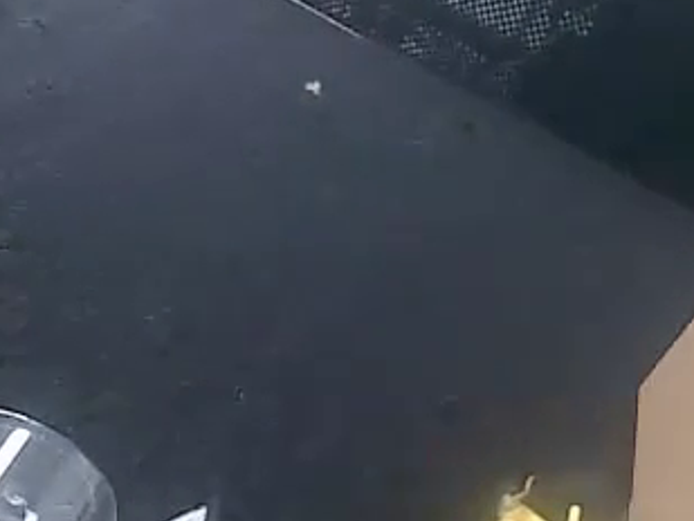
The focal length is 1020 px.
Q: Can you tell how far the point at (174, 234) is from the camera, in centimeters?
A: Approximately 32.1 centimeters.
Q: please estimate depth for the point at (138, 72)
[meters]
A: Approximately 0.378 meters.
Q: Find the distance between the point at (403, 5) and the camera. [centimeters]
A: It's about 64.5 centimeters away.
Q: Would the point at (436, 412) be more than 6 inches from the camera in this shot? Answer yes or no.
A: Yes.
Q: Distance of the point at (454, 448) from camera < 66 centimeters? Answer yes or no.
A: Yes.
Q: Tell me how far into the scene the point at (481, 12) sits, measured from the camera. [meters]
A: It's 0.629 meters away.
